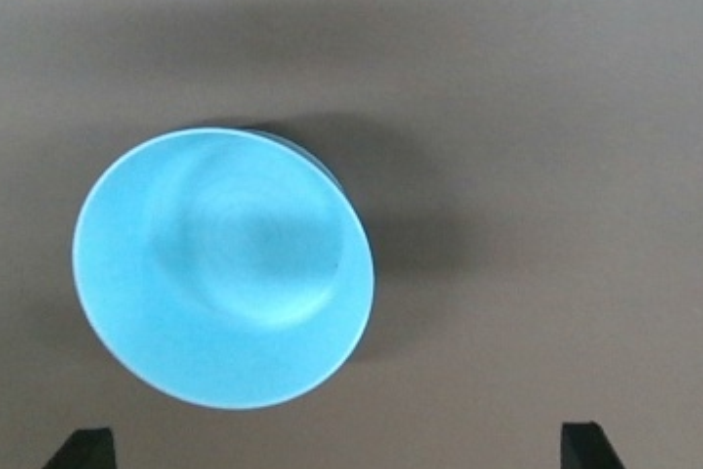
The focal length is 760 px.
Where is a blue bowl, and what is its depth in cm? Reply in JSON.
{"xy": [221, 255], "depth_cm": 34.6}
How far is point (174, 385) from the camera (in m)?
0.316
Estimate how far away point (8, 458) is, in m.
0.390
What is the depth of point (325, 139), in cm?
33.0
